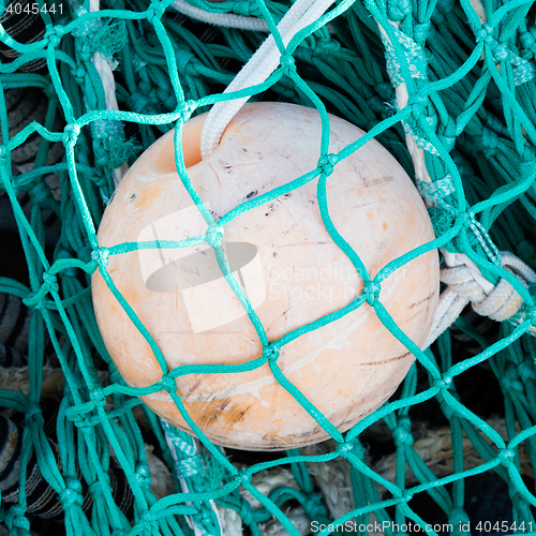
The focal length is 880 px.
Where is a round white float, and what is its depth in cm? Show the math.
Location: (266, 277)
Endpoints: (118, 367), (414, 187)
Size in the image = sqrt((414 - 118)**2 + (367 - 187)**2) = 346 px
True size ~ 18.5 cm
Depth = focal length * true size / size in the image = 880 * 18.5 / 346 = 47.1 cm
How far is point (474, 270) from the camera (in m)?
0.54
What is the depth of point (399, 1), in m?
0.50
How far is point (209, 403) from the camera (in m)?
0.47
